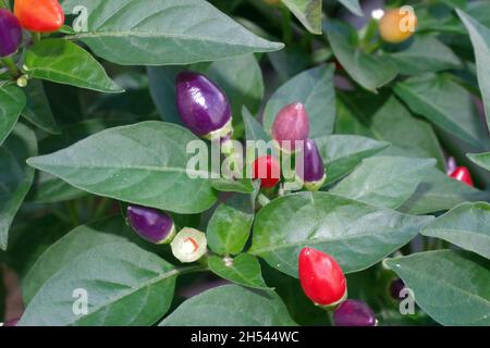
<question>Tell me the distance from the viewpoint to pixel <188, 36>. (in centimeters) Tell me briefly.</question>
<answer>Pixel <188, 36> lies at roughly 32.9cm from the camera.</answer>
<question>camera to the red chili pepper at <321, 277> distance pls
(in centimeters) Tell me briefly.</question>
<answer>The red chili pepper at <321, 277> has a depth from the camera of 32.1cm.</answer>
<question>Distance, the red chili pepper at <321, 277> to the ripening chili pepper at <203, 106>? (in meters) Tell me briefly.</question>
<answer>Straight-line distance, the red chili pepper at <321, 277> to the ripening chili pepper at <203, 106>: 0.063m.</answer>
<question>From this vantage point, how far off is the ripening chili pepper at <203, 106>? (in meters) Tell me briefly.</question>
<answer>In this image, the depth of the ripening chili pepper at <203, 106> is roughly 0.347m.</answer>
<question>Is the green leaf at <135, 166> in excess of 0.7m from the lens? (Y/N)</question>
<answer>N.</answer>
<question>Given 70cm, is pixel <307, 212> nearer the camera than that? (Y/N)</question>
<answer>Y.</answer>
